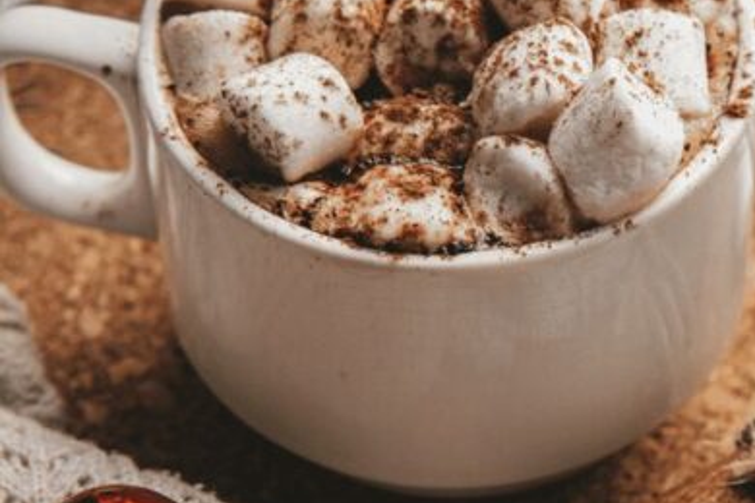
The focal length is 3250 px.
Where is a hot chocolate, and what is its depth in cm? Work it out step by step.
Location: (450, 45)
Edges: (163, 53), (738, 37)
Span in pixels = sqrt((738 - 163)^2 + (53 - 37)^2) = 575 px
True span: about 8.4 cm
Depth = focal length * true span / span in pixels = 3250 * 8.4 / 575 = 47.5 cm
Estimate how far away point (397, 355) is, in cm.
46.8
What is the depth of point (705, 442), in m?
0.522
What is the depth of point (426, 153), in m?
0.469
